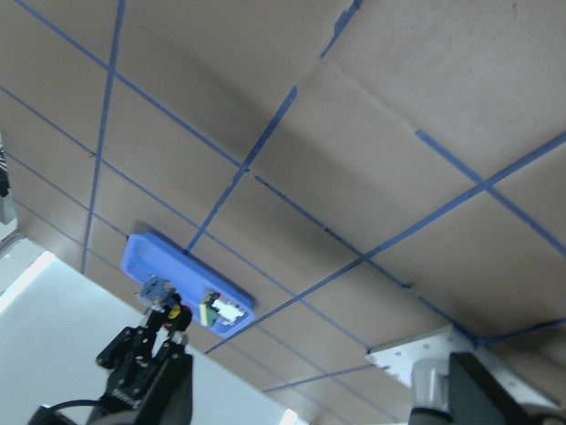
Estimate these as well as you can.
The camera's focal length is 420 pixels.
In this picture, how far from the camera is pixel (125, 197)?
[a] 346.4cm
[b] 174.8cm
[c] 88.2cm
[d] 686.5cm
c
Tell me how far into the scene pixel (98, 197) sits, measured from the camera.
[a] 333.8cm
[b] 93.5cm
[c] 176.7cm
[d] 49.5cm
b
Distance of pixel (326, 334) from the lens?
[a] 196.5cm
[b] 44.0cm
[c] 93.0cm
[d] 20.8cm
c
How far away does pixel (57, 79) sit from the point where this was shot?
[a] 141.4cm
[b] 69.5cm
b
Find which of pixel (163, 29) and pixel (223, 288) lies farther from the camera.
[a] pixel (163, 29)
[b] pixel (223, 288)
b
What is the distance between the camera and pixel (445, 136)?
[a] 105.5cm
[b] 46.0cm
[c] 69.7cm
b
